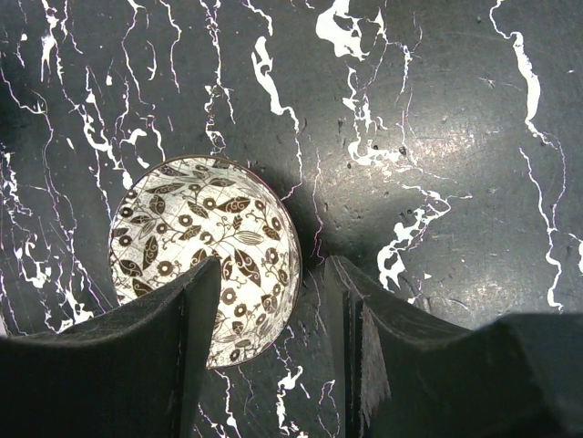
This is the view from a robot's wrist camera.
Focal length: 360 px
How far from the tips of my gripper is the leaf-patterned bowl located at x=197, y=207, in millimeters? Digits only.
103
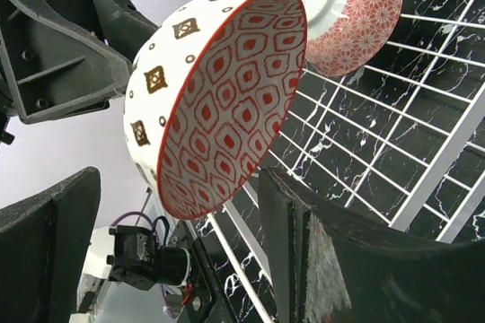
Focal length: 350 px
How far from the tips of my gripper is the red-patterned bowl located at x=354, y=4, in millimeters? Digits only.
265
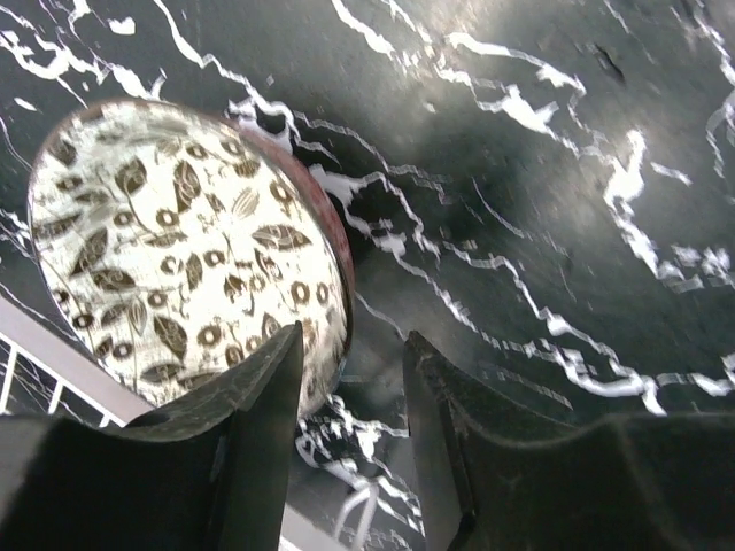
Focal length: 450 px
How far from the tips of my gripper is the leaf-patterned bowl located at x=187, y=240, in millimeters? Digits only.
87
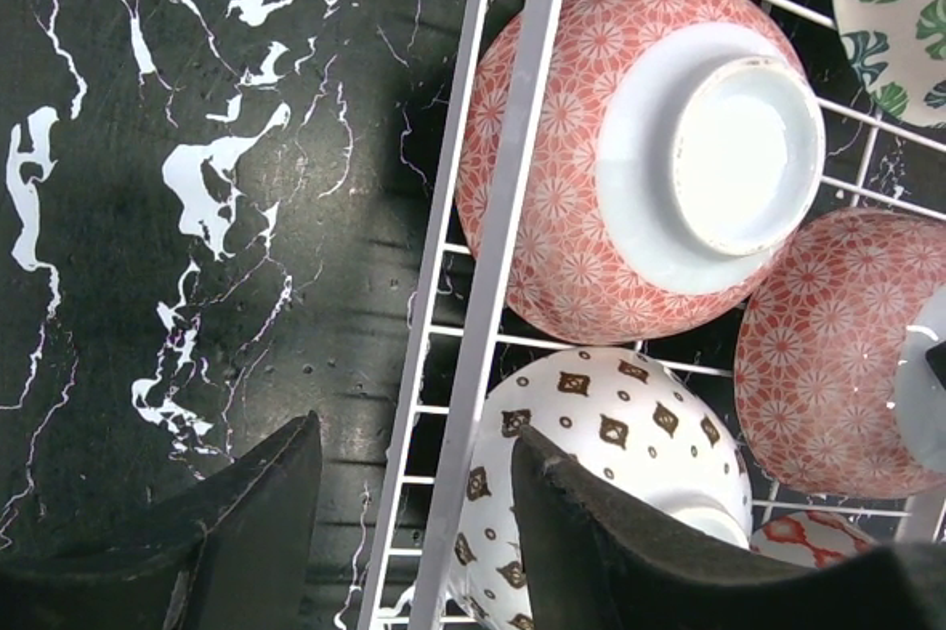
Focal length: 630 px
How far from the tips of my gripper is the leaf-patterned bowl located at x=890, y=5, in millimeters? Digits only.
218
